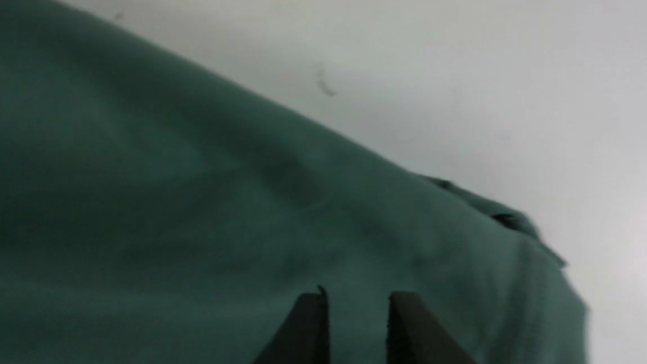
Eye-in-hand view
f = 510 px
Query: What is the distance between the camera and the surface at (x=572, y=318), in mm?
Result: around 216 millimetres
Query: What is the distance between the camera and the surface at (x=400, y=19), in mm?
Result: around 223 millimetres
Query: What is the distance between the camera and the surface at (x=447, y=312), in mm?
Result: around 209 millimetres
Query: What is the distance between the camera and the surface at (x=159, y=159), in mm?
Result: around 213 millimetres
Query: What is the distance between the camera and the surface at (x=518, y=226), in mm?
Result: around 217 millimetres
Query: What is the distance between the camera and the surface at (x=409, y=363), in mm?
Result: around 93 millimetres
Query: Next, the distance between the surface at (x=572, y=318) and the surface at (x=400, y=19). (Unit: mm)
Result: around 150 millimetres
